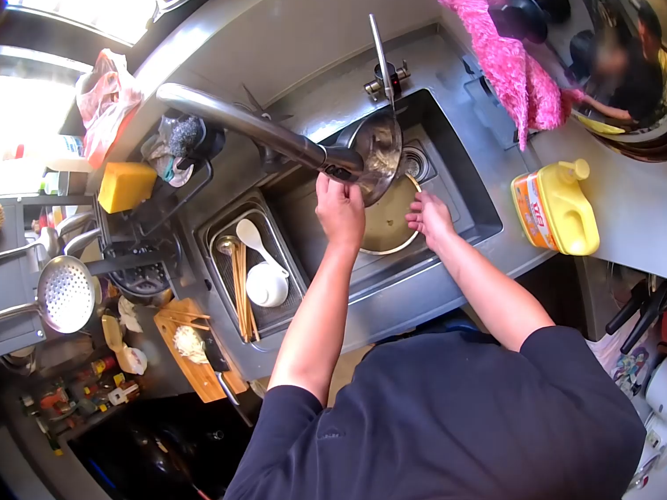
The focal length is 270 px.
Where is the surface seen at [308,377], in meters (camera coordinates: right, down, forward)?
(-0.037, 0.179, 0.349)

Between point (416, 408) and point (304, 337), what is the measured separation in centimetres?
19.9

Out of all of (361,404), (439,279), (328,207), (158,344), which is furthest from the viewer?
(158,344)

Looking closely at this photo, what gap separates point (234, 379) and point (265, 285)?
12.27 inches

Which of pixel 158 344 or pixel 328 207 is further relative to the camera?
pixel 158 344

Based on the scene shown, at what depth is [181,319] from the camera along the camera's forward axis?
730mm

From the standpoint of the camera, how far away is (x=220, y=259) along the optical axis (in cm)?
70.8

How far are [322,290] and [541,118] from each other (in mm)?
379

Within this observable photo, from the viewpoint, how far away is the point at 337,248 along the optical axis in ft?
1.485

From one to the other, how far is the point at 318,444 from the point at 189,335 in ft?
2.104

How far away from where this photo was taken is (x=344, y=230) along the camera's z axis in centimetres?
44.5

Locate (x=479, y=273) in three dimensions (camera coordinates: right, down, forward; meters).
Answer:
(0.244, 0.040, 0.406)

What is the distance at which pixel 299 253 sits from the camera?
757mm

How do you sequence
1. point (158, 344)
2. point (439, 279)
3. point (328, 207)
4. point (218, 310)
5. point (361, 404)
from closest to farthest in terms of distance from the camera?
1. point (361, 404)
2. point (328, 207)
3. point (439, 279)
4. point (218, 310)
5. point (158, 344)

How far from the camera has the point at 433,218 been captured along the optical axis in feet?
1.565

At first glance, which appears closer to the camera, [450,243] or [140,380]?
[450,243]

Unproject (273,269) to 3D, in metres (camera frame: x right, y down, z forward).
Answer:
(-0.151, 0.049, 0.670)

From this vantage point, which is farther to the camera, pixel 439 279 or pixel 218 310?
pixel 218 310

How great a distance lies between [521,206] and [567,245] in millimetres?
142

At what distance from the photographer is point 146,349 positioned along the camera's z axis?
2.783 ft

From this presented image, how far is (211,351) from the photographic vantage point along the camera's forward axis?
694 mm

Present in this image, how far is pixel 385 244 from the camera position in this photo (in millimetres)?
1014

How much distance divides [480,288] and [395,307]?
0.686 feet
